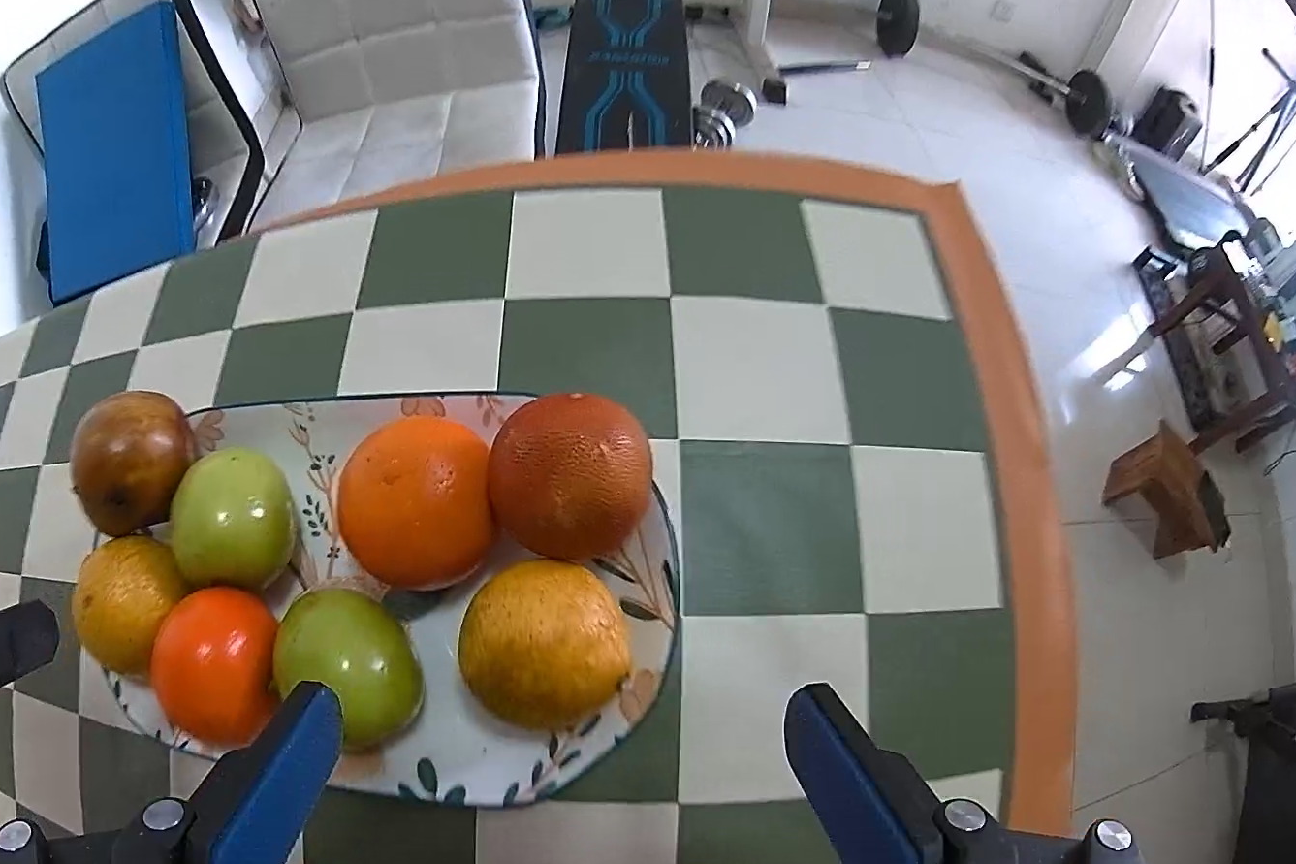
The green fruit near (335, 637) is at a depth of 18.8 centimeters.
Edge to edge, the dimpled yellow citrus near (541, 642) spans 5.3 centimeters.
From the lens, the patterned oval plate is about 21.2 centimeters away.
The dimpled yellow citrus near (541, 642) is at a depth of 17.4 centimeters.
